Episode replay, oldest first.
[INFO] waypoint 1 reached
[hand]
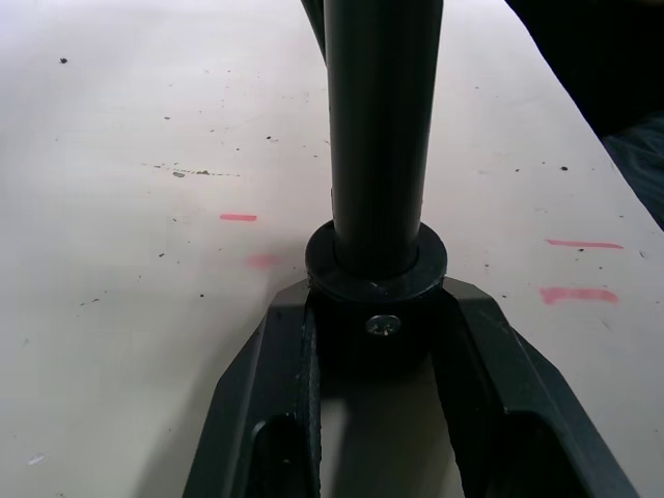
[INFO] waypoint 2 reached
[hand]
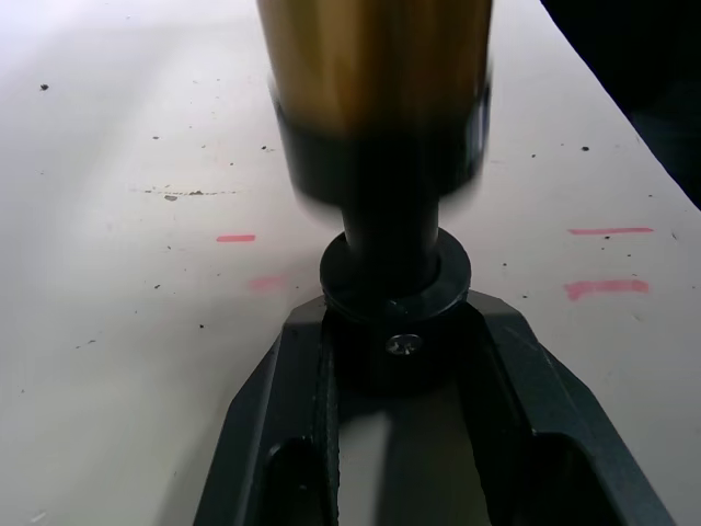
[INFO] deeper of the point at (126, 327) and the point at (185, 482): point at (126, 327)
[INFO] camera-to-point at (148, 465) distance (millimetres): 81
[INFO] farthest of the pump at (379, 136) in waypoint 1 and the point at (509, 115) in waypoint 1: point at (509, 115) in waypoint 1
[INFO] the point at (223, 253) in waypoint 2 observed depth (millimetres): 115
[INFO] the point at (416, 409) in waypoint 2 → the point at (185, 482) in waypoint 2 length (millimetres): 47
